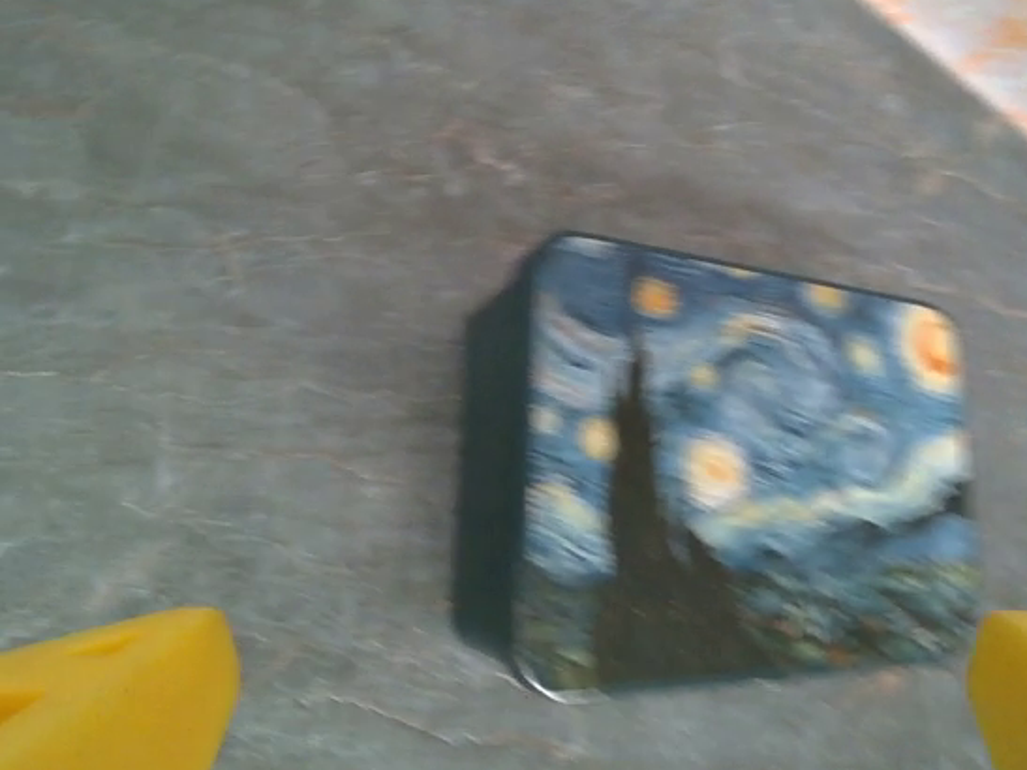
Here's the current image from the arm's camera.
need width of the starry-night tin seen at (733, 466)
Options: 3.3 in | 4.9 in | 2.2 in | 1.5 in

4.9 in

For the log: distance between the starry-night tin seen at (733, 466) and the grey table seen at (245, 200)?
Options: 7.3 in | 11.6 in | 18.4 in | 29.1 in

7.3 in

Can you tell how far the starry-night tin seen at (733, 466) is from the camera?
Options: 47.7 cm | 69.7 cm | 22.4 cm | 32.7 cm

22.4 cm

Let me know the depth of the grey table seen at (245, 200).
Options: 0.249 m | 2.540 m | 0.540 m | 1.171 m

0.249 m

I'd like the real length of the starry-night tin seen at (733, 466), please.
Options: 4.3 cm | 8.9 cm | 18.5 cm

18.5 cm

